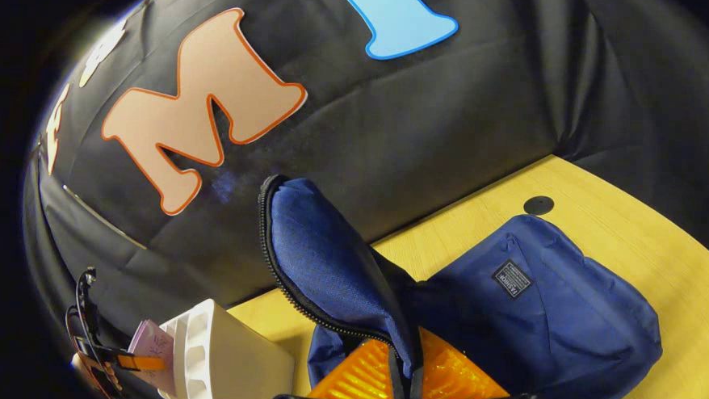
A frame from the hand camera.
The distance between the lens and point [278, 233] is 11.3 centimeters.
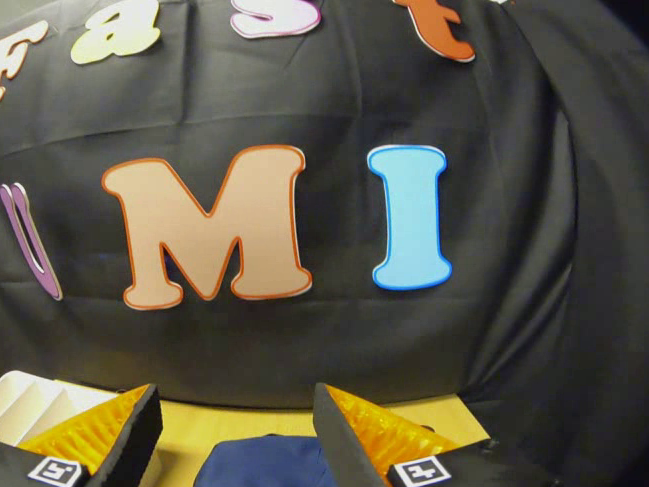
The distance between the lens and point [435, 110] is 55.2 centimeters.
